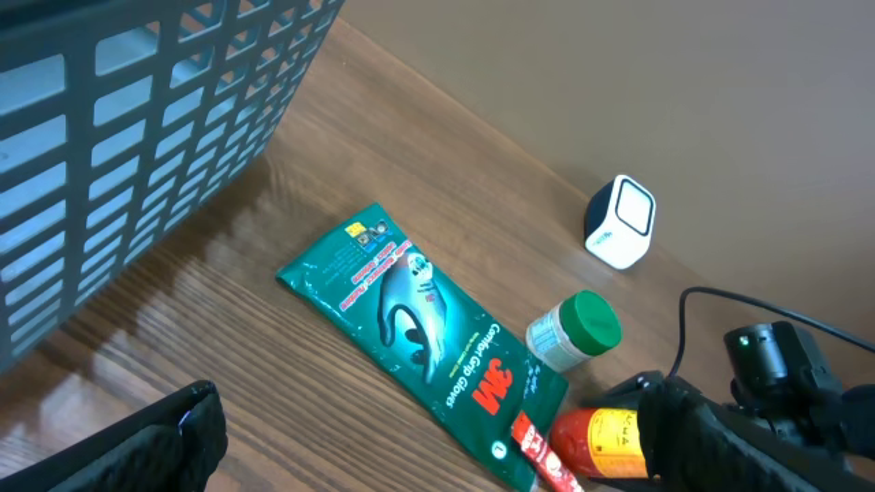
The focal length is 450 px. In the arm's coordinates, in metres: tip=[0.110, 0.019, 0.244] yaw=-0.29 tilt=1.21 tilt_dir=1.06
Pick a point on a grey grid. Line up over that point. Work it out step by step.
Grey grid: at (107, 178)
Going straight down, the gripper lands: below the picture
Offset right in the picture ~ -0.112 m
Offset up in the picture ~ 0.120 m
Picture right, in the arm's axes = (cos(yaw), sin(yaw)) = (cos(-0.29), sin(-0.29)) = (0.958, -0.286)
Picture up, in the arm's axes = (-sin(yaw), cos(yaw)) = (0.286, 0.958)
Move = offset right * picture right + offset up * picture up = -0.112 * (0.958, -0.286) + 0.120 * (0.286, 0.958) = (-0.073, 0.147) m
New position = tip + move = (0.110, 0.019) + (-0.073, 0.147) = (0.037, 0.166) m
Length of the move = sqrt((-0.073)**2 + 0.147**2) = 0.164 m
Already lined up (within 0.02 m)? 0.164 >= 0.02, so no
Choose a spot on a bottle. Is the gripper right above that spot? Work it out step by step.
Bottle: at (576, 332)
Going straight down, the gripper lands: below the picture
Offset right in the picture ~ 0.271 m
Offset up in the picture ~ 0.183 m
Picture right, in the arm's axes = (cos(yaw), sin(yaw)) = (cos(-0.29), sin(-0.29)) = (0.958, -0.286)
Picture up, in the arm's axes = (-sin(yaw), cos(yaw)) = (0.286, 0.958)
Move = offset right * picture right + offset up * picture up = 0.271 * (0.958, -0.286) + 0.183 * (0.286, 0.958) = (0.312, 0.098) m
New position = tip + move = (0.110, 0.019) + (0.312, 0.098) = (0.422, 0.117) m
Length of the move = sqrt(0.312**2 + 0.098**2) = 0.327 m
Lined up (within 0.02 m)? 0.327 >= 0.02, so no
